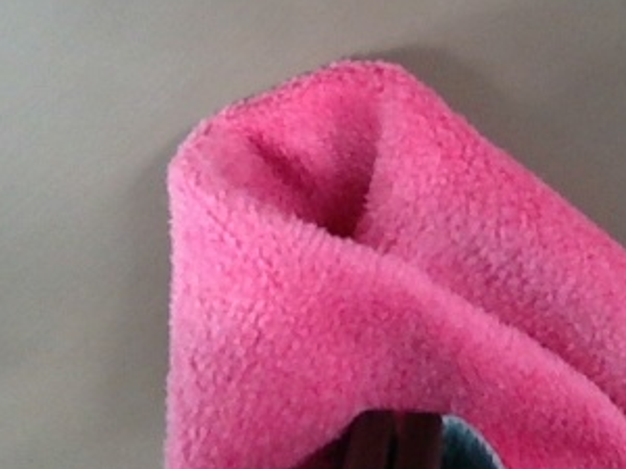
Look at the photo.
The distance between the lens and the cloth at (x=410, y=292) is 14 cm.
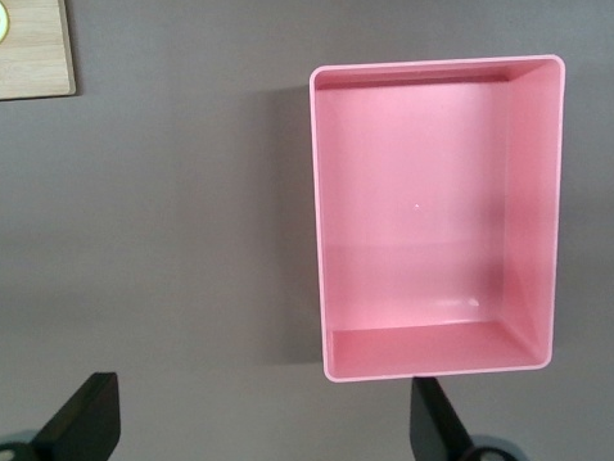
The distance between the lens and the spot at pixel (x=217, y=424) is 65 cm.
